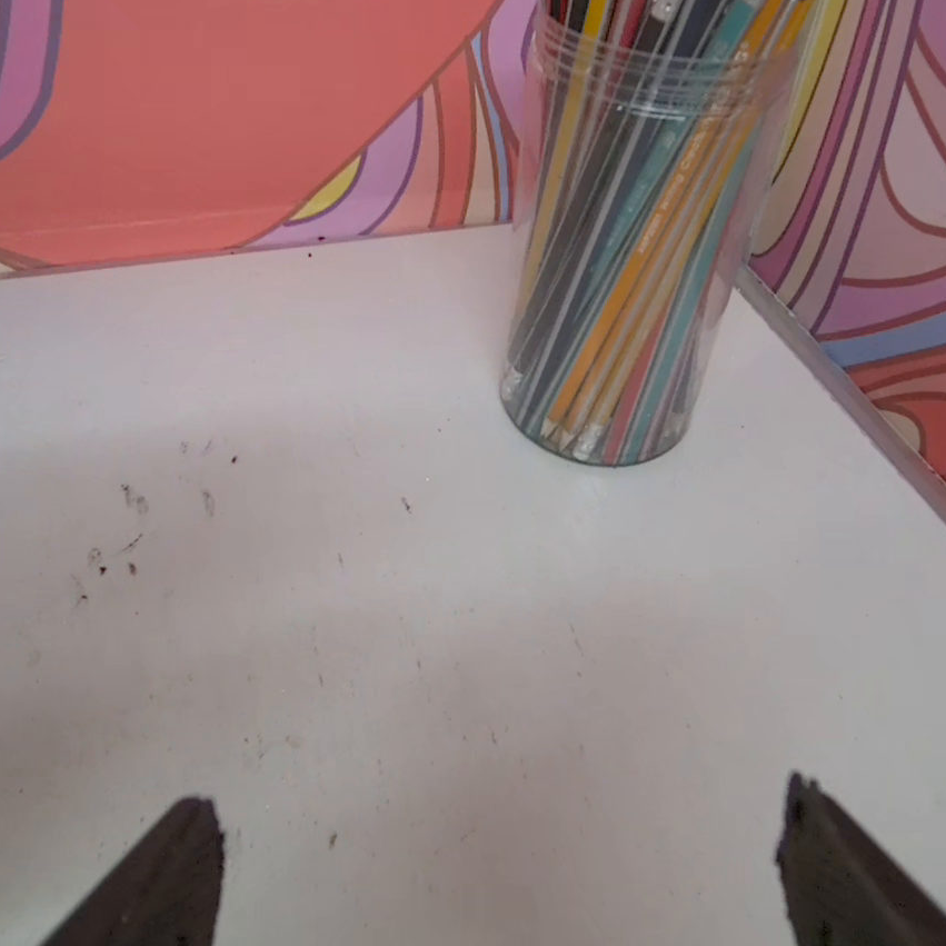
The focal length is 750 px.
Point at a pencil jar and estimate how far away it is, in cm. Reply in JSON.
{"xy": [654, 131], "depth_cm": 22.0}
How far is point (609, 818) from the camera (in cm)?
20.9
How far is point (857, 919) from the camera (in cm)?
7.5
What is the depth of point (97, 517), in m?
0.273
